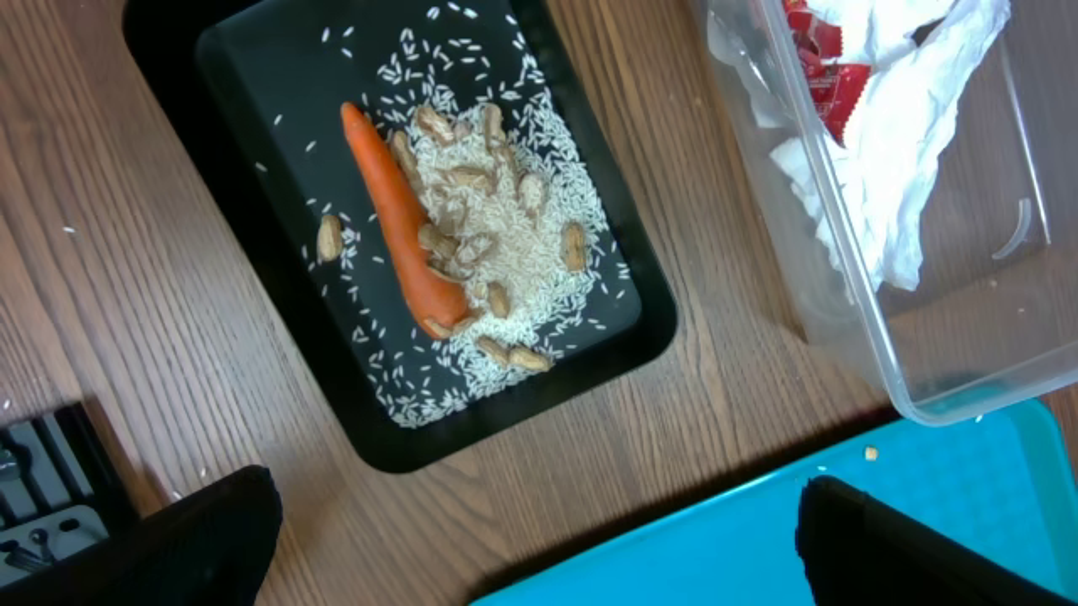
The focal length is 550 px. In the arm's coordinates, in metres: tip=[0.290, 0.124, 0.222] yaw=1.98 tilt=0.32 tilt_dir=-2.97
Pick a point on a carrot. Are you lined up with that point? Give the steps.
Carrot: at (435, 300)
Going straight down, the gripper lands at: (510, 307)
Error right in the image ~ -0.042 m
Error up in the image ~ 0.005 m
Image right, in the arm's axes = (cos(yaw), sin(yaw)) = (cos(1.98), sin(1.98)) = (-0.398, 0.917)
Image up, in the arm's axes = (-sin(yaw), cos(yaw)) = (-0.917, -0.398)
Move = error right * image right + error up * image up = -0.042 * (-0.398, 0.917) + 0.005 * (-0.917, -0.398) = (0.012, -0.041) m
Goal = tip + move = (0.290, 0.124) + (0.012, -0.041) = (0.302, 0.083) m
Length of the move = sqrt(0.012**2 + (-0.041)**2) = 0.043 m
Lined up (within 0.02 m)? 0.043 >= 0.02, so no
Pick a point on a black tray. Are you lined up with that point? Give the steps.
Black tray: at (165, 26)
Going straight down, the gripper lands at: (510, 307)
Error right in the image ~ -0.183 m
Error up in the image ~ 0.150 m
Image right, in the arm's axes = (cos(yaw), sin(yaw)) = (cos(1.98), sin(1.98)) = (-0.398, 0.917)
Image up, in the arm's axes = (-sin(yaw), cos(yaw)) = (-0.917, -0.398)
Move = error right * image right + error up * image up = -0.183 * (-0.398, 0.917) + 0.150 * (-0.917, -0.398) = (-0.065, -0.228) m
Goal = tip + move = (0.290, 0.124) + (-0.065, -0.228) = (0.225, -0.104) m
Length of the move = sqrt((-0.065)**2 + (-0.228)**2) = 0.237 m
Lined up (within 0.02 m)? 0.237 >= 0.02, so no
